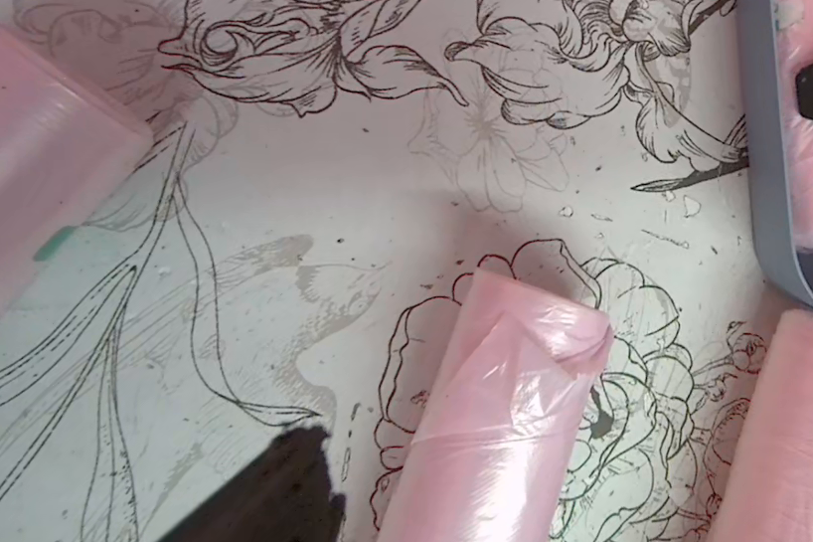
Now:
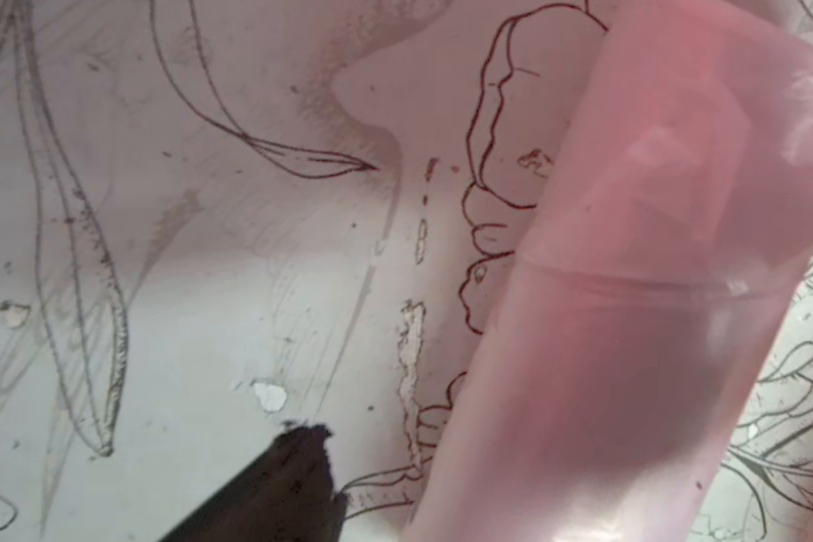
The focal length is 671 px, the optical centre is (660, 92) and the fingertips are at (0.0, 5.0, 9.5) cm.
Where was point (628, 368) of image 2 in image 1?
[471, 489]
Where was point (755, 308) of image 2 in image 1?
[542, 444]
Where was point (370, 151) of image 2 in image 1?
[316, 403]
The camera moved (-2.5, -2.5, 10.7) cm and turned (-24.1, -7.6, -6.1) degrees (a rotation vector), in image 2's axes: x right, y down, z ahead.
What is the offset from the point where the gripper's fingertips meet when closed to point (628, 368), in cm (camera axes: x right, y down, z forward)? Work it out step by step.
Match in image 1: (471, 489)
Lens distortion: small, but non-square pixels can throw off triangulation
Depth ≈ 9.5 cm
Right of the camera ≈ -0.4 cm
Down from the camera ≈ 3.6 cm
From the fingertips = (right, down, depth) - fingertips = (-0.4, 3.6, 9.5) - (0.0, 5.0, 9.5) = (-0.4, -1.4, 0.0) cm
Would the fingertips close on that exact spot? maybe
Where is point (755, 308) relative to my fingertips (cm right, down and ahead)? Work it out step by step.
Match in image 1: (542, 444)
Lens distortion: small, but non-square pixels can throw off triangulation
Depth ≈ 9.9 cm
Right of the camera ≈ 1.4 cm
Down from the camera ≈ 3.0 cm
From the fingertips = (right, down, depth) - fingertips = (1.4, 3.0, 9.9) - (0.0, 5.0, 9.5) = (1.4, -2.0, 0.4) cm
Would the fingertips close on that exact spot? maybe
